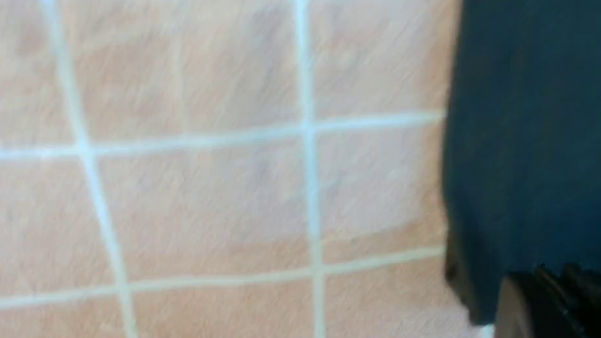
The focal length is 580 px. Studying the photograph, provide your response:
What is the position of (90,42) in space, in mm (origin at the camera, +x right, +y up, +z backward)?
(-42, 26, -121)

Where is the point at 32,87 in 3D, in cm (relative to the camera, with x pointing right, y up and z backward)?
(-5.5, 1.7, -12.4)

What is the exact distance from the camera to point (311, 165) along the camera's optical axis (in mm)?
141

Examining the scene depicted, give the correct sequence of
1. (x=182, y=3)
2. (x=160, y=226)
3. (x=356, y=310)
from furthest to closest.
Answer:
1. (x=356, y=310)
2. (x=160, y=226)
3. (x=182, y=3)

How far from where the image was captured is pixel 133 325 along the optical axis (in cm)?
15.7

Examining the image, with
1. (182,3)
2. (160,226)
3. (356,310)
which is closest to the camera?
(182,3)

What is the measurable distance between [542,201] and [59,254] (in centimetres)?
12.1

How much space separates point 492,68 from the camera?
0.443ft

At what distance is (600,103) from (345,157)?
6.3 cm

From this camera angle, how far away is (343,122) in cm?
13.7

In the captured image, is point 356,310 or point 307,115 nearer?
point 307,115

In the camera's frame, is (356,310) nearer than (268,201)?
No

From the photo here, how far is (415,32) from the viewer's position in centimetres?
12.9

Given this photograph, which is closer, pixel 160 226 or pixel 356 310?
pixel 160 226

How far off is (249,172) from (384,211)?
0.037 m

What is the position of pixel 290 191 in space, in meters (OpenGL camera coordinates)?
(-0.003, -0.005, -0.144)

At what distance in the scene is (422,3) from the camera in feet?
0.414

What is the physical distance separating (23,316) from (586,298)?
5.12 inches

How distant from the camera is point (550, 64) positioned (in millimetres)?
136

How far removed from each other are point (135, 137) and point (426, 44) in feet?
0.224

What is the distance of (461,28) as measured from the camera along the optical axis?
0.426 ft

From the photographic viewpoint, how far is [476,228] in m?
0.153
